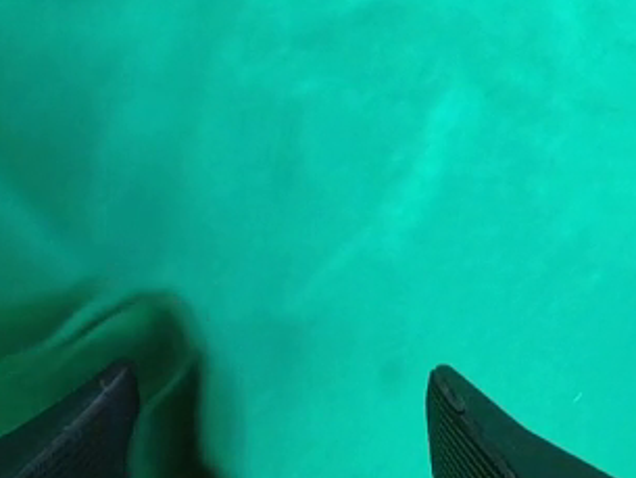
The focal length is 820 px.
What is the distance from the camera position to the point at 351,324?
8.08 inches

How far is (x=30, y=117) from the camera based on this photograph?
147 millimetres

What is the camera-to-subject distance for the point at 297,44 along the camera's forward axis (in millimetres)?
184

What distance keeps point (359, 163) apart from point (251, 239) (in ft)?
0.11

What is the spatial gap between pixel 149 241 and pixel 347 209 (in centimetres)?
5.3

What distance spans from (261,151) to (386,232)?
4.3 cm

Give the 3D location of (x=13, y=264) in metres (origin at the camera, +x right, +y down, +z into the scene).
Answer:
(-0.056, 0.005, 0.149)

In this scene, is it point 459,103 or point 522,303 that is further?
point 522,303

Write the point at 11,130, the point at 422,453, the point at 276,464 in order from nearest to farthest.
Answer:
the point at 11,130
the point at 276,464
the point at 422,453

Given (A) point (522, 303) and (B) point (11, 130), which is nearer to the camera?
(B) point (11, 130)

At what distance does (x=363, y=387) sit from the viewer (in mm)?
211

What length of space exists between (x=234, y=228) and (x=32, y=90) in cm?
5.3

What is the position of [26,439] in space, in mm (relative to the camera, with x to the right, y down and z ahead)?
(-38, 26, 105)

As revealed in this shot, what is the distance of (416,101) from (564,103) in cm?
5.9

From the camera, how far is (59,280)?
0.15m

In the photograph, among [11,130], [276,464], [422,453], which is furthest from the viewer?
[422,453]

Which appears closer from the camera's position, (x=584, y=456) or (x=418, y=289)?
(x=418, y=289)

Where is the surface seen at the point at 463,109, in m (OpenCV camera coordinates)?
(0.039, -0.034, 0.218)

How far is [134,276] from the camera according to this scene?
166mm

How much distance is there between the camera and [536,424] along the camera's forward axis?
10.13 inches

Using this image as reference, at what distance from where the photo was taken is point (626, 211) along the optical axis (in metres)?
0.27

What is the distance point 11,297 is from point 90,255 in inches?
0.67

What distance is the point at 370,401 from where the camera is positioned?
0.21 meters
